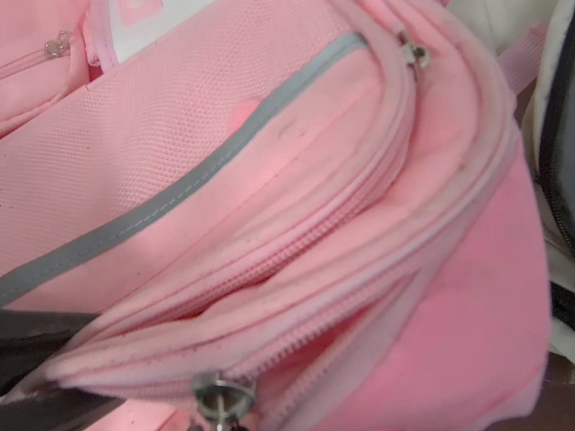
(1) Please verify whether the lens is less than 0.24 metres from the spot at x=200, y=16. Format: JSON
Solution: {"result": true}
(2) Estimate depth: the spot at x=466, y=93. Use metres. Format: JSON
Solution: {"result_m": 0.115}
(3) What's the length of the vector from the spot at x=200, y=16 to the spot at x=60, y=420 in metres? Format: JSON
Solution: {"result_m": 0.148}
